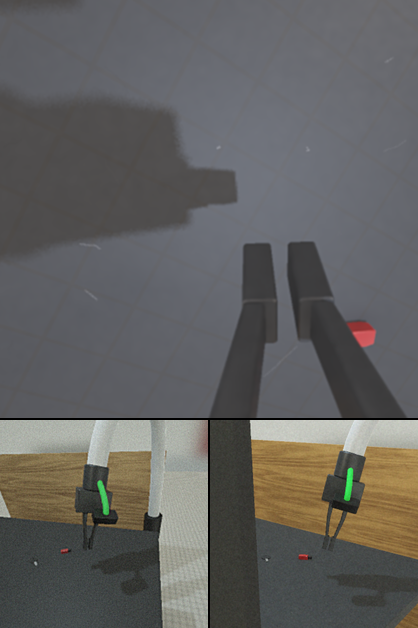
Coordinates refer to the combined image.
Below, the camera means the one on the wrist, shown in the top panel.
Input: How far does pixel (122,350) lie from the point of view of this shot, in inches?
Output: Around 9.2 in
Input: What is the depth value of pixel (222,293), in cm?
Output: Around 23.1 cm
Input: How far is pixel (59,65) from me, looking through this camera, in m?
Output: Around 0.185 m
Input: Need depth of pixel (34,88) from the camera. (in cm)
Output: Around 18.7 cm
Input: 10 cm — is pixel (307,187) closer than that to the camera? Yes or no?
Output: No
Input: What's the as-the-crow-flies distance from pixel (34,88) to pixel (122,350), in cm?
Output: Around 15.5 cm
